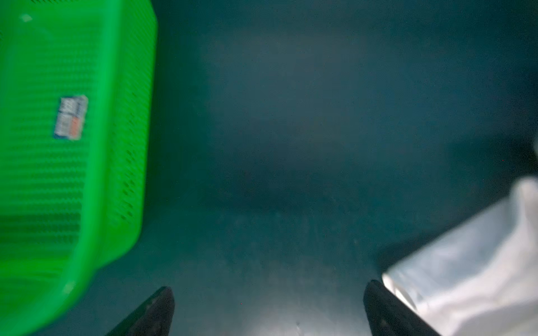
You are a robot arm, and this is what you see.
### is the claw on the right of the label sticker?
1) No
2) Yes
2) Yes

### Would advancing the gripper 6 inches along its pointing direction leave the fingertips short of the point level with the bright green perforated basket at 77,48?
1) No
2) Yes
2) Yes

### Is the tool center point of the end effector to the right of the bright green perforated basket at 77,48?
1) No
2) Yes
2) Yes

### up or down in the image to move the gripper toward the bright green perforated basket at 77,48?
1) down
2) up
2) up

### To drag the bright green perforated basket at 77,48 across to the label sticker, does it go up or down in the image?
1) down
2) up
1) down

